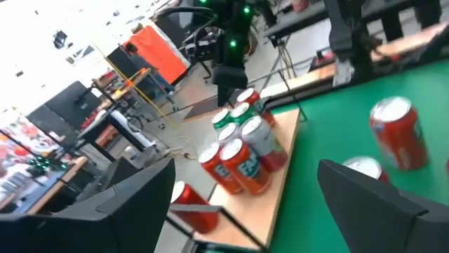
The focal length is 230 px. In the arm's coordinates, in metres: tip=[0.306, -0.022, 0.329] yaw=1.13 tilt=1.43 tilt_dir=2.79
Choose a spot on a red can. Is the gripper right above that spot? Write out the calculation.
Red can: pixel (209, 160)
Where the gripper would land: below the picture
Gap right in the picture ≈ -0.162 m
Gap up in the picture ≈ 0.307 m
Picture right, in the arm's axes = (cos(yaw), sin(yaw)) = (cos(1.13), sin(1.13)) = (0.427, 0.904)
Picture up, in the arm's axes = (-sin(yaw), cos(yaw)) = (-0.904, 0.427)
Move = gap right * picture right + gap up * picture up = -0.162 * (0.427, 0.904) + 0.307 * (-0.904, 0.427) = (-0.347, -0.015) m
Target = tip + move = (0.306, -0.022) + (-0.347, -0.015) = (-0.041, -0.037) m
Length of the move = sqrt((-0.347)^2 + (-0.015)^2) = 0.347 m
Lined up (within 0.02 m)? 0.347 >= 0.02, so no
